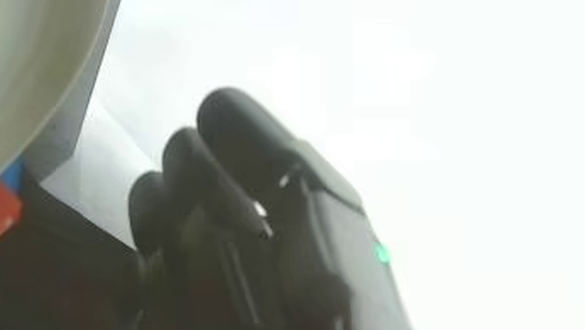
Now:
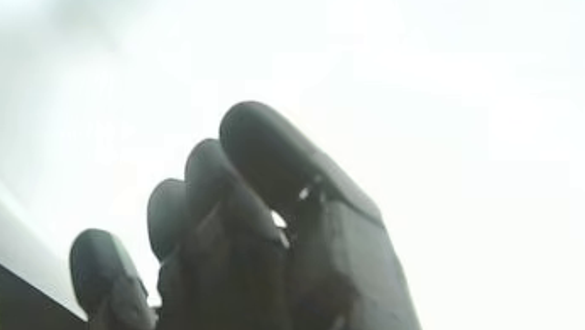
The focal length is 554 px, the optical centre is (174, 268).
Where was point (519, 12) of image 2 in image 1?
out of view
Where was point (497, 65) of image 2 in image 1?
out of view
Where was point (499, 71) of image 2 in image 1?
out of view
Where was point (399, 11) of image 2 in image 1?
out of view
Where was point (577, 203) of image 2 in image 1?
out of view
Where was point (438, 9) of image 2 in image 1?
out of view
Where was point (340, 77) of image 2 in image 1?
out of view
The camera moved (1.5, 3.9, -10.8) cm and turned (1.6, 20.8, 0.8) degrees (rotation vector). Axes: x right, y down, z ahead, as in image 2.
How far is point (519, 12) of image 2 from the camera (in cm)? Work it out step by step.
Same point in image 1: out of view, so can't triangulate
Depth ≈ 29.9 cm
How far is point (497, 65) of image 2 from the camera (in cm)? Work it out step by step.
Same point in image 1: out of view, so can't triangulate
Depth ≈ 32.0 cm
